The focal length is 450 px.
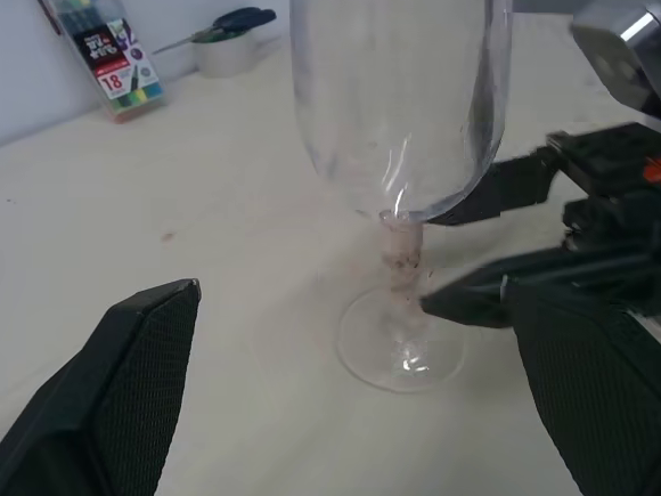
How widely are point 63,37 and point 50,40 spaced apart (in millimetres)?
53

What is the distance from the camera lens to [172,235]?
12.95 inches

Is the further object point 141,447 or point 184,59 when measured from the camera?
point 184,59

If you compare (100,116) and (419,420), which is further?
(100,116)

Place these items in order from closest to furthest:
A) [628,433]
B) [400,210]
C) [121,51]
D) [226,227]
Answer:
[628,433] < [400,210] < [226,227] < [121,51]

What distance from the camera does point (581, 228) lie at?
168 millimetres

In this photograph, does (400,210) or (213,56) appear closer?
(400,210)

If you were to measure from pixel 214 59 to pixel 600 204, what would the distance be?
555mm

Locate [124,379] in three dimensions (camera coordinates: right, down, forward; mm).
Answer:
(-30, 19, 65)

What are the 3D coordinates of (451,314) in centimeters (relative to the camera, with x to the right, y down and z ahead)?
(4.5, 2.5, 17.0)

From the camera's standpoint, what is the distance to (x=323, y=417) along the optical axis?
0.665 ft

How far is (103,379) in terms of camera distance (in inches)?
2.42

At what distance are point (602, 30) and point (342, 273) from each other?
0.18m

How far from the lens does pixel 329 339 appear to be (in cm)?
23.6

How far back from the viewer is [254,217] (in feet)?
1.09

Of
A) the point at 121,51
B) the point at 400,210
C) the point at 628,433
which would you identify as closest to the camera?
the point at 628,433

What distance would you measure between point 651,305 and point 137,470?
0.16 meters

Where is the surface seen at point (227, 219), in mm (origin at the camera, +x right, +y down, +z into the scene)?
(-77, -21, 335)

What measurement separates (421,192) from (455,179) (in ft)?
0.04

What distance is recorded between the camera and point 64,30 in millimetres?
481

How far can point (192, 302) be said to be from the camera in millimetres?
99

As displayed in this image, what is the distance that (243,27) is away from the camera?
2.021 ft

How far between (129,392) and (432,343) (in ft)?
0.59
